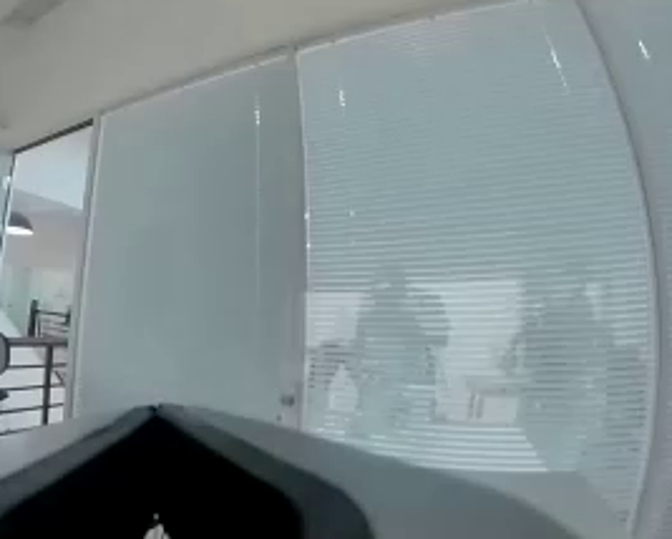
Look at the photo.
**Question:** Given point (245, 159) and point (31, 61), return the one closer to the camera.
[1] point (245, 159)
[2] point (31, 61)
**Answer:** [1] point (245, 159)

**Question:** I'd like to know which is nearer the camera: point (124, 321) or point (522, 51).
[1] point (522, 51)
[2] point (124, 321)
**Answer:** [1] point (522, 51)

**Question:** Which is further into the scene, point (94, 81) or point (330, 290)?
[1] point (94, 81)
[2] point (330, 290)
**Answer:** [1] point (94, 81)

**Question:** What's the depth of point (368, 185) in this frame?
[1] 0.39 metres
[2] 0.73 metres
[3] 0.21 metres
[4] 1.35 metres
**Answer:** [4] 1.35 metres

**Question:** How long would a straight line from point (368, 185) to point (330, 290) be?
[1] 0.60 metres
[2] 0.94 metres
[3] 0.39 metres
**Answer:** [3] 0.39 metres

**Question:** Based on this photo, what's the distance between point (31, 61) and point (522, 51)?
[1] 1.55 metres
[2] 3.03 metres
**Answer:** [2] 3.03 metres

